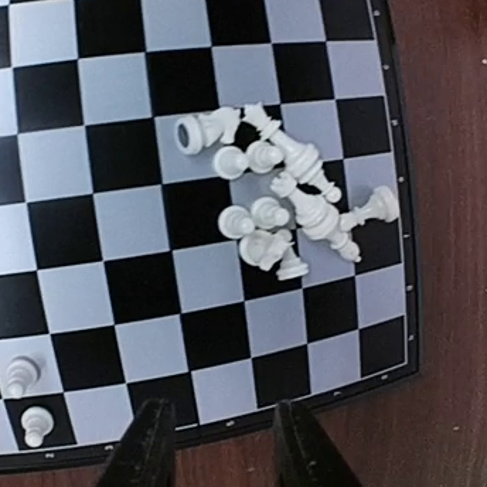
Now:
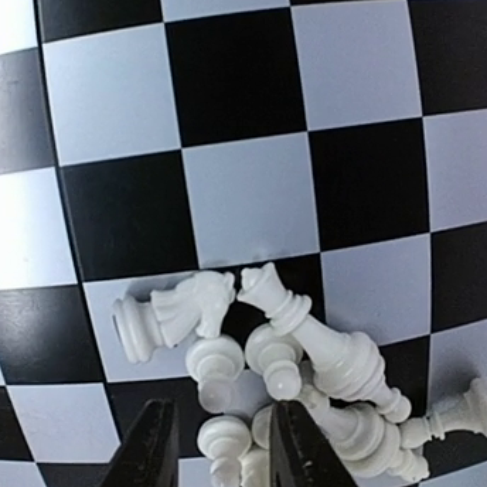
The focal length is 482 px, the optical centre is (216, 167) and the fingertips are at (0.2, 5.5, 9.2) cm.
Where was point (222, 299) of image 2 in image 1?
[235, 119]
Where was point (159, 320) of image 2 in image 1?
[205, 126]
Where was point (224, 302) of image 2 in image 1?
[236, 121]
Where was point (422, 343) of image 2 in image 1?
[340, 164]
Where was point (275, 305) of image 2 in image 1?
[261, 122]
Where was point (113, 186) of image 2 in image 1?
[176, 63]
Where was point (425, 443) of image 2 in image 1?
[353, 228]
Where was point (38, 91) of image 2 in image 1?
[137, 11]
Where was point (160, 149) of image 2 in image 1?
[201, 45]
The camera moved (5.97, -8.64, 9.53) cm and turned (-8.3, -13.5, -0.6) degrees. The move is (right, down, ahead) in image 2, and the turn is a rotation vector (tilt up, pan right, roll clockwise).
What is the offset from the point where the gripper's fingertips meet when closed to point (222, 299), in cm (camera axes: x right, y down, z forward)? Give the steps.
Match in image 1: (235, 119)
Lens distortion: small
Corrected for the turn = (235, 119) rotated by (8.3, 13.5, 0.6) degrees = (355, 44)
Shift in y = 44 - 299 = -255 px
Pixels from centre = 44 - 167 = -123 px
Depth = (focal length * move down - pixels from centre * move ahead) / shift = (482 * (-8.64) - (-123) * 9.53) / (-255) = (-4164.48 - (-1172.19)) / (-255) = -2992.29 / (-255) = 11.7 cm
Right of the camera = (x - centre x) * depth / focal length = (222 - 216) * 11.7 / 482 = 0.1 cm
Down from the camera = (y - centre y) * depth / focal length = (299 - 167) * 11.7 / 482 = 3.2 cm
From the fingertips = (right, down, depth) - fingertips = (0.1, 3.2, 11.7) - (0.2, 5.5, 9.2) = (-0.1, -2.3, 2.5) cm
Between the fingers? no
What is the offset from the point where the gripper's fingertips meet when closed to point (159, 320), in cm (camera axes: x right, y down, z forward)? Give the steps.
Match in image 1: (205, 126)
Lens distortion: small
Corrected for the turn = (205, 126) rotated by (8.3, 13.5, 0.6) degrees = (322, 53)
Shift in y = 53 - 320 = -267 px
Pixels from centre = 53 - 167 = -114 px
Depth = (focal length * move down - pixels from centre * move ahead) / shift = (482 * (-8.64) - (-114) * 9.53) / (-267) = (-4164.48 - (-1086.42)) / (-267) = -3078.06 / (-267) = 11.5 cm
Right of the camera ~ -1.4 cm
Down from the camera ~ 3.8 cm
From the fingertips = (right, down, depth) - fingertips = (-1.4, 3.8, 11.5) - (0.2, 5.5, 9.2) = (-1.6, -1.7, 2.3) cm
Between the fingers? no
